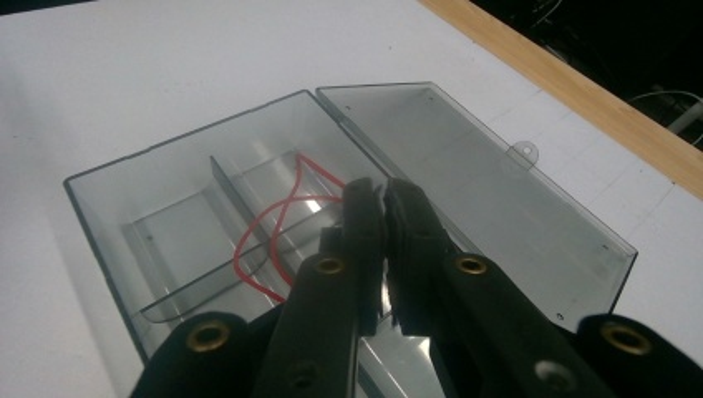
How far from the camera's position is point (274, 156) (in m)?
0.22

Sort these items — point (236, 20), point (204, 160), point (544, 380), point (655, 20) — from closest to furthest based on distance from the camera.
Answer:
point (544, 380)
point (204, 160)
point (236, 20)
point (655, 20)

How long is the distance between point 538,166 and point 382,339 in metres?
0.17

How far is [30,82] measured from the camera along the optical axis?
234mm

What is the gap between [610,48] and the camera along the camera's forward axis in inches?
56.64

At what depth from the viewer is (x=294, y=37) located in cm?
30.4

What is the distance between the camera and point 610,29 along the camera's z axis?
4.678 ft

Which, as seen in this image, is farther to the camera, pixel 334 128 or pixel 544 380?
pixel 334 128

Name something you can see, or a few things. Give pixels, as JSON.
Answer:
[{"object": "red string", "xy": [276, 232]}]

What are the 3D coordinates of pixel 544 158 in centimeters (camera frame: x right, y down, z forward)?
(14.2, -3.0, 26.3)

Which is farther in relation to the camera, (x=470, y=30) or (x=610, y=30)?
(x=610, y=30)

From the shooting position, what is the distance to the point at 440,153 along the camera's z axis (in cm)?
24.8

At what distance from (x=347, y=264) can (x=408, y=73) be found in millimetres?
257

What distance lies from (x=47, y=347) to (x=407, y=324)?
0.16m

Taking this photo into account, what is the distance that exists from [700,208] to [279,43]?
13.28 inches

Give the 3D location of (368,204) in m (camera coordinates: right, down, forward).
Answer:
(0.005, 0.002, 0.095)

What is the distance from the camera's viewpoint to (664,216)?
244 mm

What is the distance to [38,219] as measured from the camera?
18.2cm
